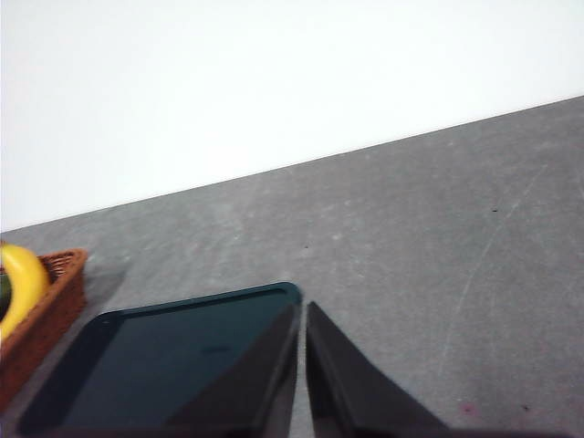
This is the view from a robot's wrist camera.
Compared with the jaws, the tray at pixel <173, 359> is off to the left.
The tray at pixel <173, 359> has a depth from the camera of 406mm.
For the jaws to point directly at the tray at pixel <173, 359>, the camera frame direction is down.
